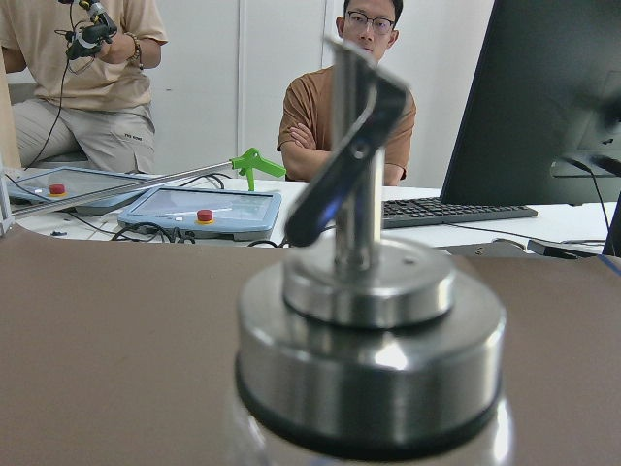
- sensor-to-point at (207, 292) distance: 0.47 m
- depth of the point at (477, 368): 0.17 m
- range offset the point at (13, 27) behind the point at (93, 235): 0.64 m
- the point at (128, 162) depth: 1.48 m
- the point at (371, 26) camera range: 1.33 m
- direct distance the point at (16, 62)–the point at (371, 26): 1.20 m
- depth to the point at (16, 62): 1.53 m
